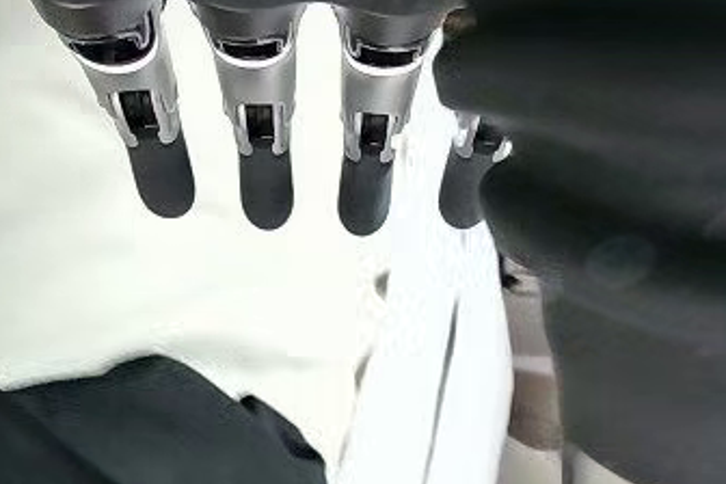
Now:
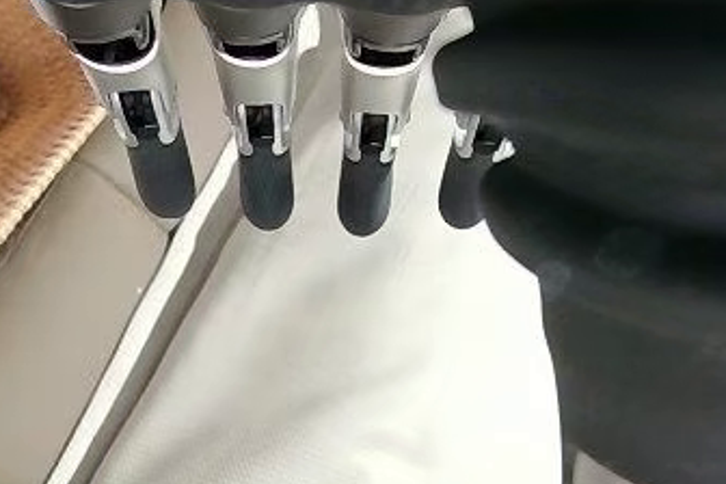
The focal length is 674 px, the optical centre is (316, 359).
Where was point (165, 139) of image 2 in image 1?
on the gripper
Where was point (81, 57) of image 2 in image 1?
on the gripper
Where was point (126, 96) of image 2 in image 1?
on the gripper
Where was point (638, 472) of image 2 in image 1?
on the gripper
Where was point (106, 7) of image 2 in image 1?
on the gripper
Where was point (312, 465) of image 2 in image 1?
out of view
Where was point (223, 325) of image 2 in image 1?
out of view
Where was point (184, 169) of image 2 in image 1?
on the gripper
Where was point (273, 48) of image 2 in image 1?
on the gripper
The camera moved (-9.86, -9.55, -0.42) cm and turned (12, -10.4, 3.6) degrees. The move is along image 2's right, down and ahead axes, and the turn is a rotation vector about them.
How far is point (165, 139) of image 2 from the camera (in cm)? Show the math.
In image 1: it moves with the camera, so can't triangulate
Depth by eye: about 14.7 cm
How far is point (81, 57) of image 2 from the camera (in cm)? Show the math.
In image 1: it moves with the camera, so can't triangulate
Depth by eye: about 12.3 cm
